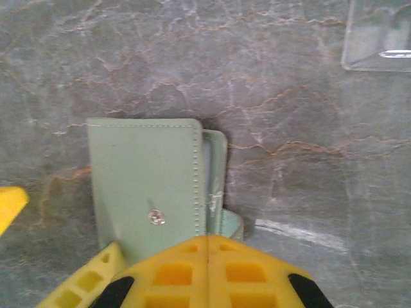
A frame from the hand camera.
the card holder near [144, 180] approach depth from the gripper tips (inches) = 1.6
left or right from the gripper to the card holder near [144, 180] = left
